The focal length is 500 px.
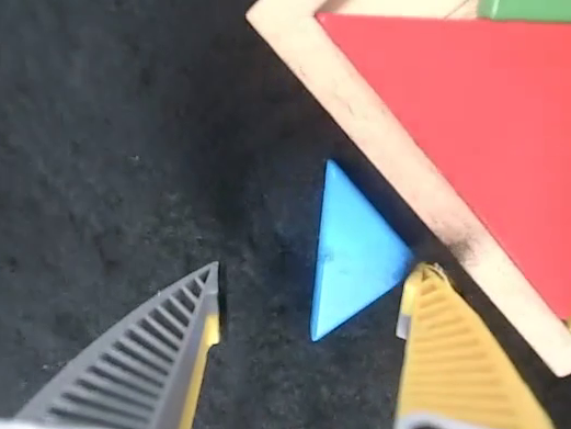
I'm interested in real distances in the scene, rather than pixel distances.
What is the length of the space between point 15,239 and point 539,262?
13.2cm

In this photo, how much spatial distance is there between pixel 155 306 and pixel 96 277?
0.035 m

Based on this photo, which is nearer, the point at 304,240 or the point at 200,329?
the point at 200,329

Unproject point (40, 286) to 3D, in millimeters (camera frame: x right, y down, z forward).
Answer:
(-68, 20, 134)

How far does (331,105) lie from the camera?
110 mm

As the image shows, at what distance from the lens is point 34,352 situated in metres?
0.142

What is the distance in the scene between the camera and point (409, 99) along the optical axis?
109 mm

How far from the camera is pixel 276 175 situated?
122 millimetres

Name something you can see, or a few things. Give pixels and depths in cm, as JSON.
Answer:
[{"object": "blue triangle", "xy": [349, 247], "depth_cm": 12.2}, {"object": "red triangle", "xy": [481, 122], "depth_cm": 11.1}, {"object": "wooden tray", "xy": [406, 159], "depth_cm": 11.4}]

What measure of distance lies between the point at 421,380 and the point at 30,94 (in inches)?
4.13

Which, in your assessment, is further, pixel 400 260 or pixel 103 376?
pixel 400 260

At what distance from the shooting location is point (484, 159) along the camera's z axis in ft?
0.373

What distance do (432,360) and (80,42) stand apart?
10.0 centimetres

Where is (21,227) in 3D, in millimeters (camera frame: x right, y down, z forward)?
(-70, 4, 127)

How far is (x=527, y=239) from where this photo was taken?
12.1 cm

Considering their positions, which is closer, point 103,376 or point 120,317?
point 103,376

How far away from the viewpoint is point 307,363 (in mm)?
143

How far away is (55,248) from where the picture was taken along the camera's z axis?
0.425ft
